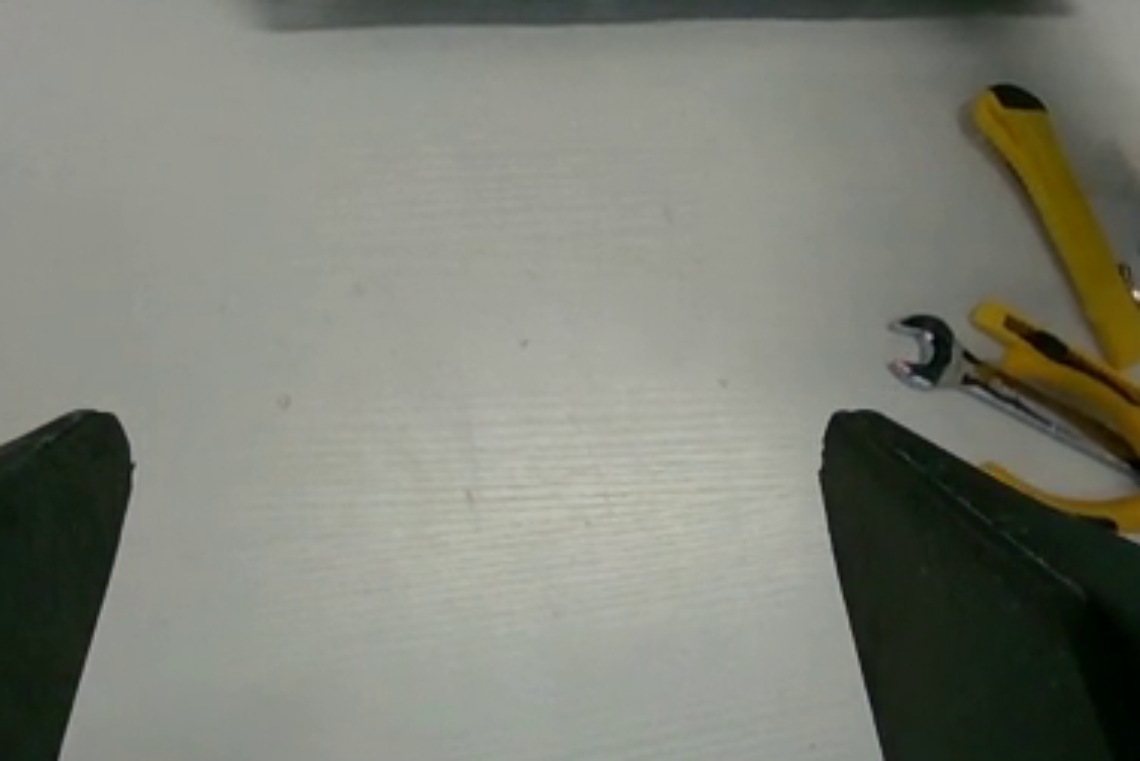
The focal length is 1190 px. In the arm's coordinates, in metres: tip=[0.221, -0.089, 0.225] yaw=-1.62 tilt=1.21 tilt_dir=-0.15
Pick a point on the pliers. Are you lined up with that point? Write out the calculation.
Pliers: at (1077, 398)
Going straight down, the gripper lands at: (305, 583)
Offset right in the picture ≈ 0.292 m
Offset up in the picture ≈ 0.074 m
Picture right, in the arm's axes = (cos(yaw), sin(yaw)) = (cos(-1.62), sin(-1.62)) = (-0.049, -0.999)
Picture up, in the arm's axes = (-sin(yaw), cos(yaw)) = (0.999, -0.049)
Move = offset right × picture right + offset up × picture up = 0.292 × (-0.049, -0.999) + 0.074 × (0.999, -0.049) = (0.060, -0.295) m
Goal = tip + move = (0.221, -0.089) + (0.060, -0.295) = (0.281, -0.384) m
Distance to move = √(0.060² + (-0.295)²) = 0.301 m
Lined up (within 0.02 m)? 0.301 ≥ 0.02, so no
